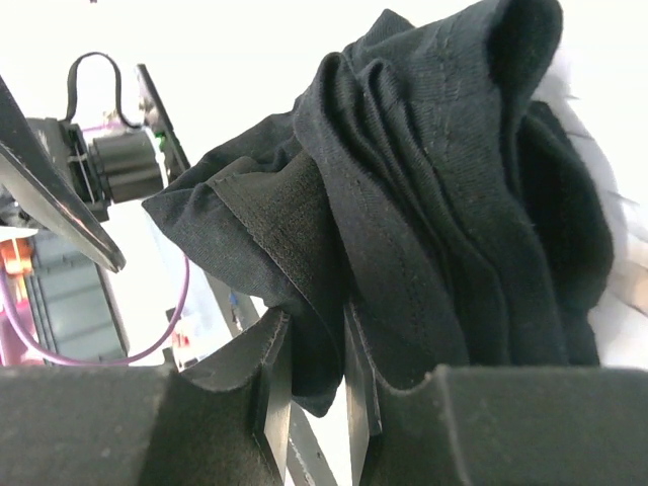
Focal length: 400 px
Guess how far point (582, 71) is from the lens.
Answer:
0.067m.
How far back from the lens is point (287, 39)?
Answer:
0.144m.
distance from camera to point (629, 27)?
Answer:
0.060m.
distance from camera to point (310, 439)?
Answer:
0.266m.
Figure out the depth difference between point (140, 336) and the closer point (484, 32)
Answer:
2.078m.
